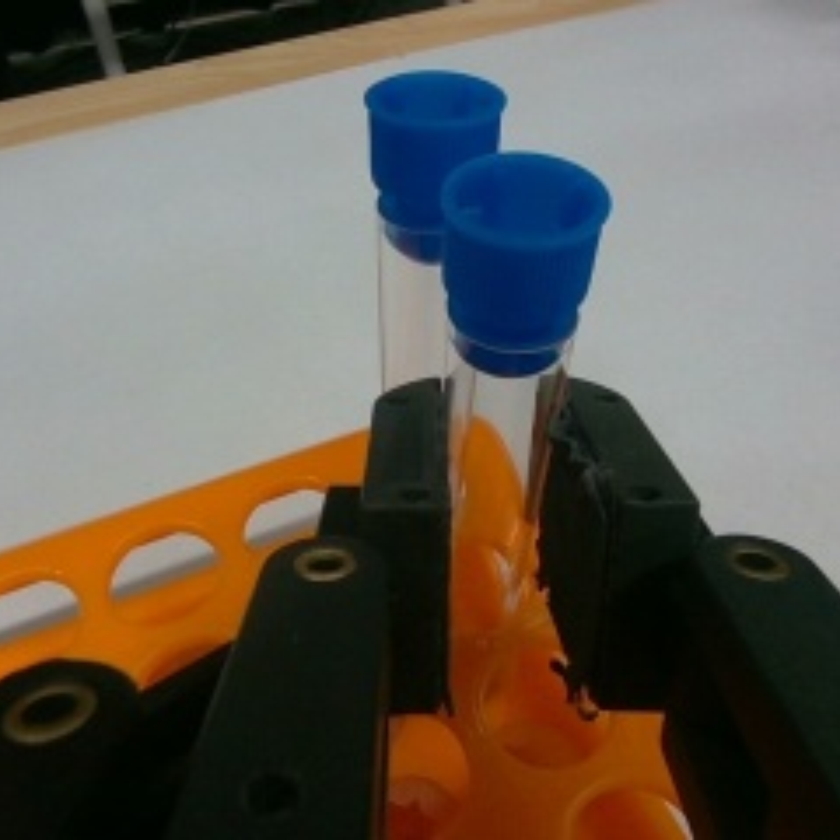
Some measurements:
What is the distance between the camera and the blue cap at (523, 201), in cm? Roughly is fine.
It's roughly 7 cm from the lens.
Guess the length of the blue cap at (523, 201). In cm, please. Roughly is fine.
Around 2 cm, longest side.
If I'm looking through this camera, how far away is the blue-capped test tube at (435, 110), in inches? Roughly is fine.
Its depth is about 3 in.
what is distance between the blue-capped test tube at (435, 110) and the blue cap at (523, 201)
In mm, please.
Somewhere around 18 mm.
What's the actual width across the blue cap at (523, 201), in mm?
It's about 12 mm across.
